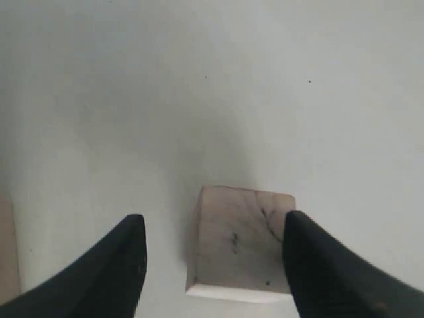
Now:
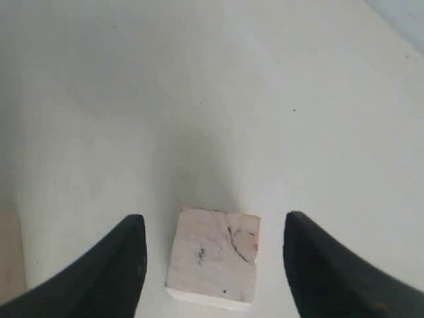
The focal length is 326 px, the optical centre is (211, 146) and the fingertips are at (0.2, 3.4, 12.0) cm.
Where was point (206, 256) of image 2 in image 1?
[240, 243]
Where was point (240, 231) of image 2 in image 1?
[275, 212]
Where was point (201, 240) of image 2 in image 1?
[232, 224]
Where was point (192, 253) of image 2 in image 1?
[223, 239]
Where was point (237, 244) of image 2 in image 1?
[274, 227]
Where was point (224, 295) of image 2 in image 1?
[268, 288]
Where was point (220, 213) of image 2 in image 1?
[250, 192]
